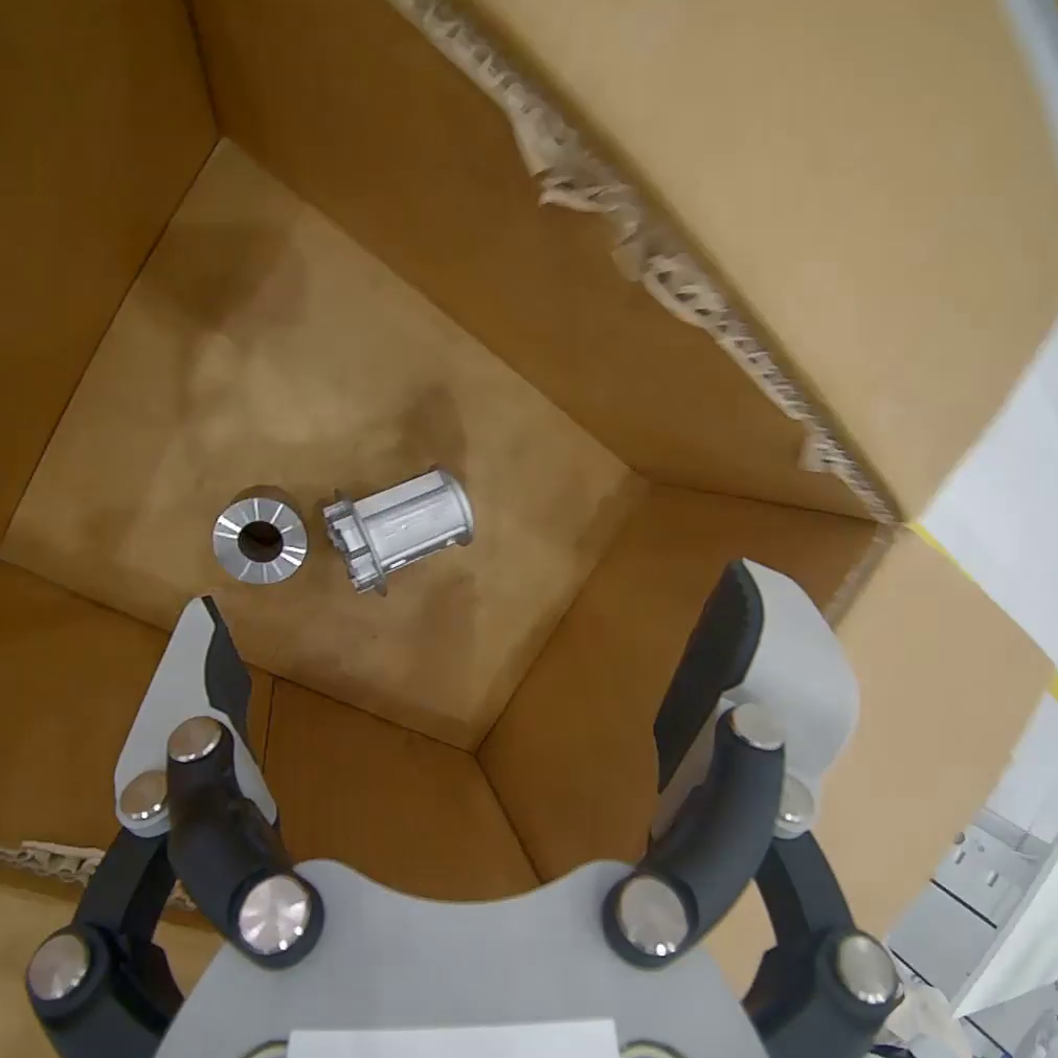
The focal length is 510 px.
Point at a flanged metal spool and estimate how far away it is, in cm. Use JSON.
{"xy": [257, 534], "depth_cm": 23.6}
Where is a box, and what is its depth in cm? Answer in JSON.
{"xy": [230, 242], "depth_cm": 23.1}
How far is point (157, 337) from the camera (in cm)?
23.3
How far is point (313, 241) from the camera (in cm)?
24.2
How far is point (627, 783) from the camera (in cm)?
24.7
